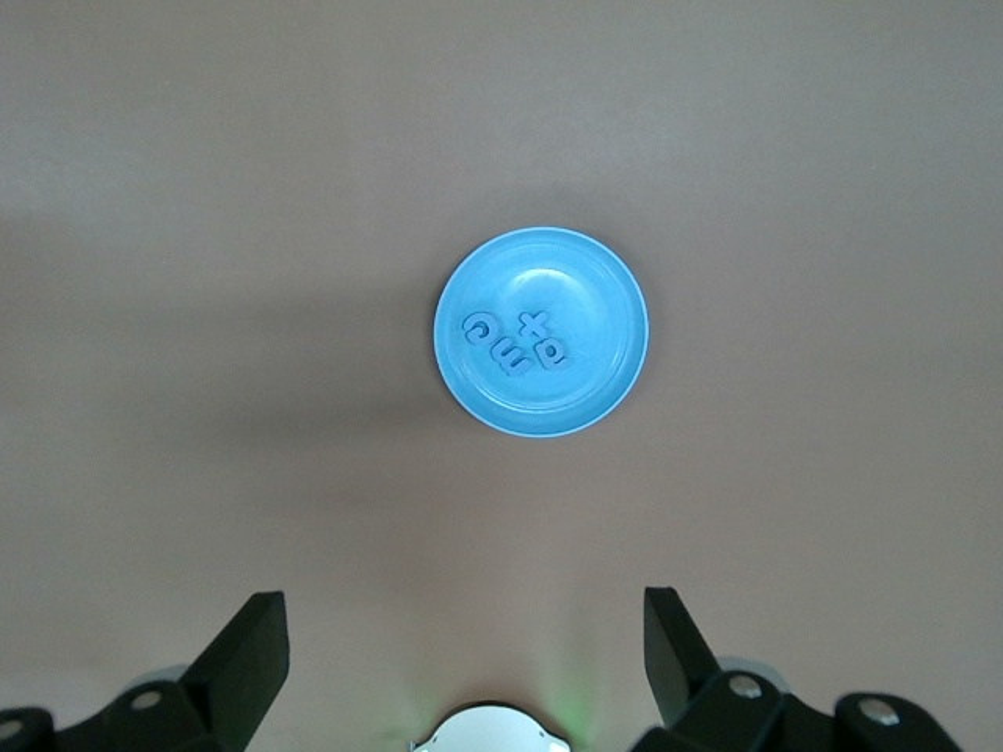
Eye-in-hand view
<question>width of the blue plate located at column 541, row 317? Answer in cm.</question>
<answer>20 cm</answer>
